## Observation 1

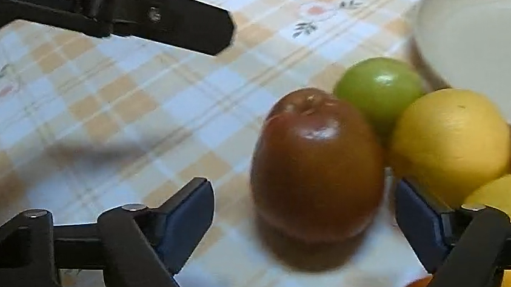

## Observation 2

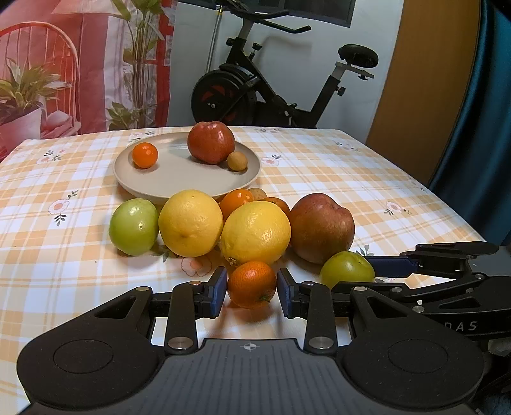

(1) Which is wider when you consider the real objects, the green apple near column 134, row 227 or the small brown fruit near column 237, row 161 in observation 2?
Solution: the green apple
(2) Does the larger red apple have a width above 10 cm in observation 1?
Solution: no
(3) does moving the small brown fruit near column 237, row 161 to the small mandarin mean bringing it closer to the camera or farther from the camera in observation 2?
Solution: closer
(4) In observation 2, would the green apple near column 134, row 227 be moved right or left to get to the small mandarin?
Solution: right
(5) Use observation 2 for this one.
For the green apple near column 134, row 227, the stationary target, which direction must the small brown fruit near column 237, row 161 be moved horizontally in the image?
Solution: left
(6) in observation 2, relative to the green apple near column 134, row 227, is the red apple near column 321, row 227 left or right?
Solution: right
